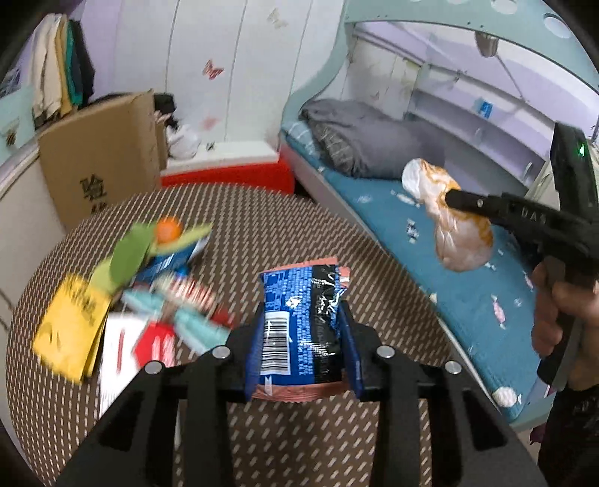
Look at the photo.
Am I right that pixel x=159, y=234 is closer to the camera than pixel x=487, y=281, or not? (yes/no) Yes
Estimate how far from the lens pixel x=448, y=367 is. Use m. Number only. 0.062
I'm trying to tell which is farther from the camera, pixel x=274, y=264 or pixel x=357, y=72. pixel x=357, y=72
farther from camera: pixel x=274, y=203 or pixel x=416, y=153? pixel x=416, y=153
